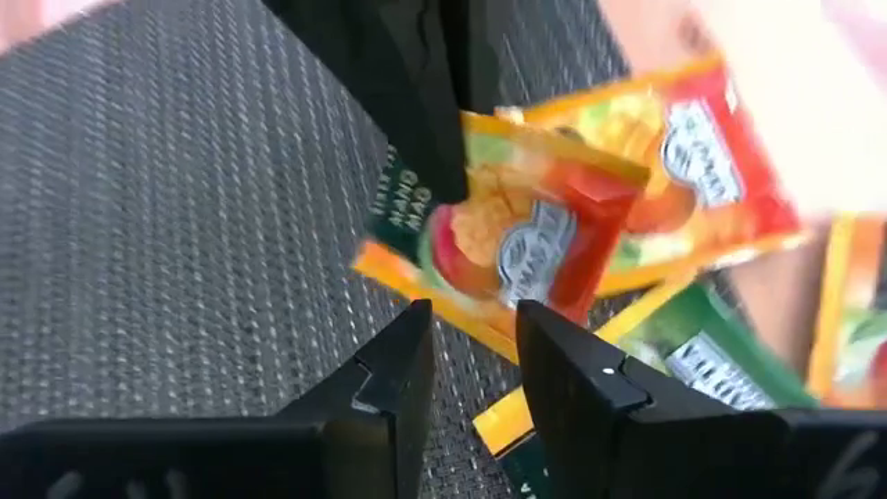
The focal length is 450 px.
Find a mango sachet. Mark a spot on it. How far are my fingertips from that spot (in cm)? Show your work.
Where the fingertips would meet: pixel (484, 321), depth ≈ 10.9 cm
Mango sachet: pixel (516, 244), depth ≈ 11.8 cm
Ahead = object depth - fingertip depth = 11.8 - 10.9 = 0.9 cm
Right of the fingertips ≈ 0.9 cm
Down from the fingertips ≈ -1.9 cm
Total distance = √(ahead² + right² + down²) = √(0.9² + 0.9² + (-1.9)²) = 2.3 cm
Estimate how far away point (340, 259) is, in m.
0.156
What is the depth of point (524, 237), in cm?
11.7
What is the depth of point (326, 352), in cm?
14.8
